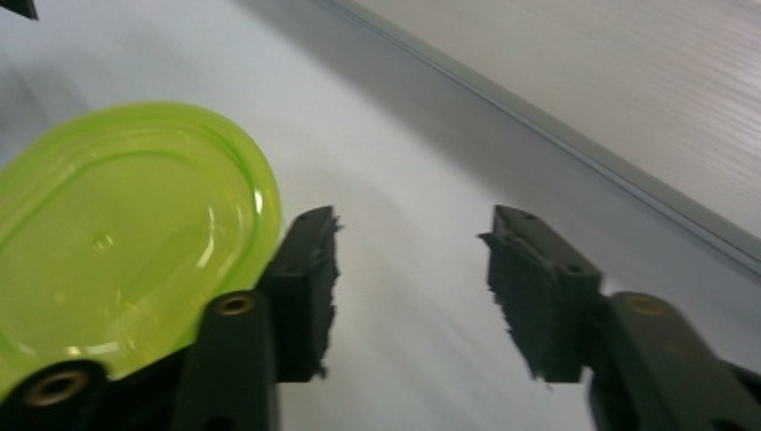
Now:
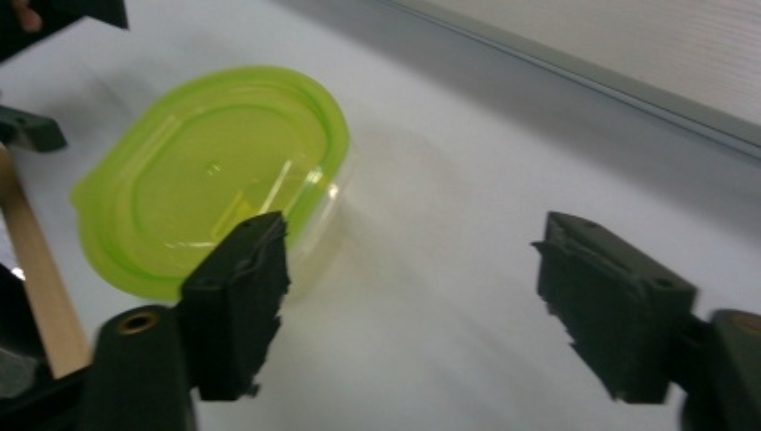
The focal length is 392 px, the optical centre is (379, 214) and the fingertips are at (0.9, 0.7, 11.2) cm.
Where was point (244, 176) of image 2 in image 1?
[143, 250]
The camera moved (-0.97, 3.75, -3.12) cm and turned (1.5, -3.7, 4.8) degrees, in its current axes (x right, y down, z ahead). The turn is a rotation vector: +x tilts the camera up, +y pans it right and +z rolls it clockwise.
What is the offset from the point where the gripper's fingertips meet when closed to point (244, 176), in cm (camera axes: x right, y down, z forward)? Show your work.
In image 1: (143, 250)
Lens distortion: small
Corrected for the turn = (143, 250) rotated by (-1.5, 3.7, -4.8) degrees = (180, 277)
Parallax in y = 277 - 176 = 101 px
Pixels from centre = 277 - 214 = 63 px
Depth = (focal length * move down - pixels from centre * move ahead) / parallax = (392 * 3.75 - 63 * (-3.12)) / 101 = (1470 - (-196.56)) / 101 = 1666.56 / 101 = 16.5 cm
Right of the camera = (x - centre x) * depth / focal length = (244 - 379) * 16.5 / 392 = -5.7 cm
Down from the camera = (y - centre y) * depth / focal length = (176 - 214) * 16.5 / 392 = -1.6 cm
Offset = (right, down, depth) - fingertips = (-5.7, -1.6, 16.5) - (0.9, 0.7, 11.2) = (-6.6, -2.3, 5.3) cm
If I closed now, would that point be between the fingertips? no
